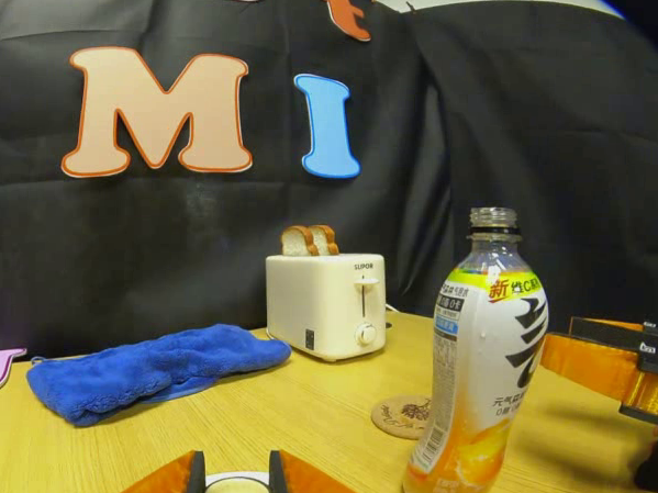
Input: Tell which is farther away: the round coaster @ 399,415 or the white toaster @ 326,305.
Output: The white toaster.
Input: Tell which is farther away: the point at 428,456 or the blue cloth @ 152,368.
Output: The blue cloth @ 152,368.
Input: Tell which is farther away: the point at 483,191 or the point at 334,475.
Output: The point at 483,191.
